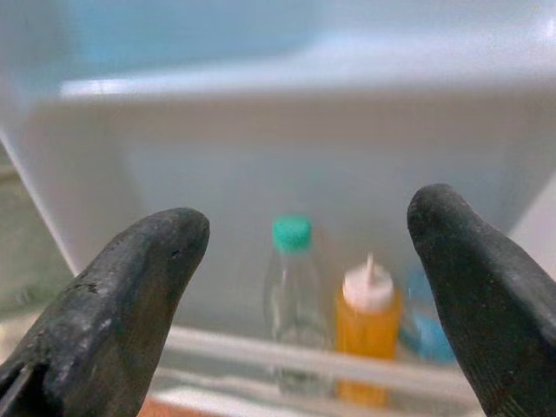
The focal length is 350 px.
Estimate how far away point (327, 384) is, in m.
0.287
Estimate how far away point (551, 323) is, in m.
0.057
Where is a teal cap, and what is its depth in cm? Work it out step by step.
Location: (290, 229)
Edge pixels: (273, 234), (310, 234)
Apparent size = 310 − 273 = 37 px
Actual size ≈ 2.7 cm
Depth = focal length × actual size / apparent size = 350 × 2.7 / 37 = 25.5 cm
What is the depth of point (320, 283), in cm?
26.8
